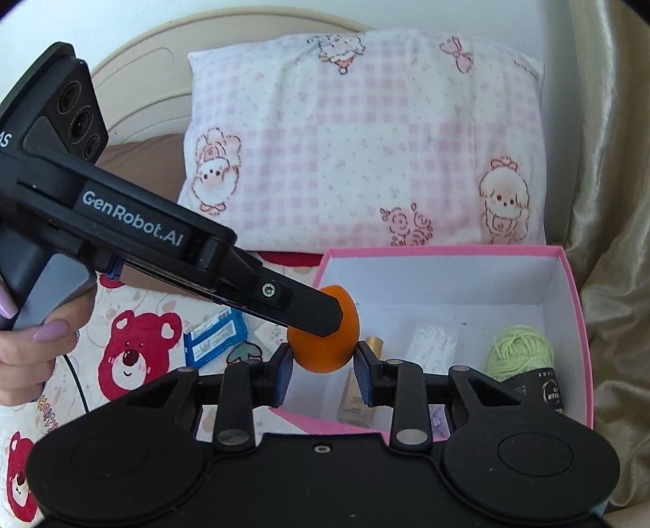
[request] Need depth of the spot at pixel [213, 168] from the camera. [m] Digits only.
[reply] 0.451
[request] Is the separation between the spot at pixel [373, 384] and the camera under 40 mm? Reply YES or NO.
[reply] NO
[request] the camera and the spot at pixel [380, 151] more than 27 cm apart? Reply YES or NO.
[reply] YES
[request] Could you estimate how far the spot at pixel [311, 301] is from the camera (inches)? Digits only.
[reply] 4.7
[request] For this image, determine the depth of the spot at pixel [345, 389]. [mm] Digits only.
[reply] 328
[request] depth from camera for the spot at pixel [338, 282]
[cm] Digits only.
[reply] 40.1
